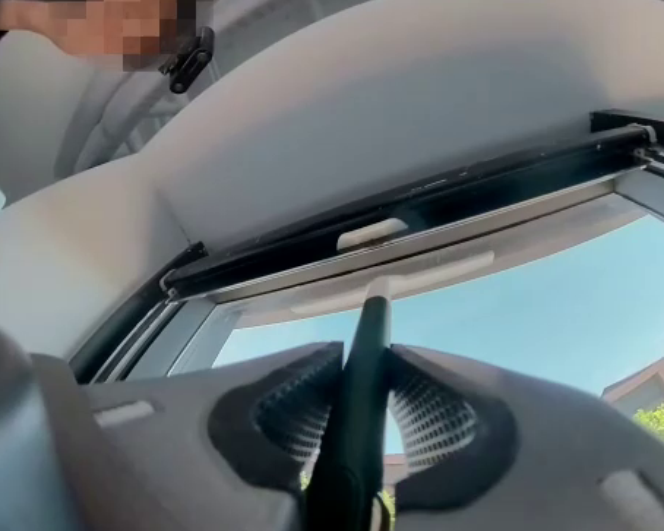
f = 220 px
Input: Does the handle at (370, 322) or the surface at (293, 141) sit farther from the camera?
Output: the surface at (293, 141)
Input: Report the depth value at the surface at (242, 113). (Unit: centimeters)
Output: approx. 30.3 cm
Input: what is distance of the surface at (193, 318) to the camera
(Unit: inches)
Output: approx. 15.3 in
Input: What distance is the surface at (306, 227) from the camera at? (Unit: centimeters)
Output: approx. 26.0 cm
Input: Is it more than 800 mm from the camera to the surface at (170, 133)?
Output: no
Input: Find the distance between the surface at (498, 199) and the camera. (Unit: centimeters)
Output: approx. 17.4 cm
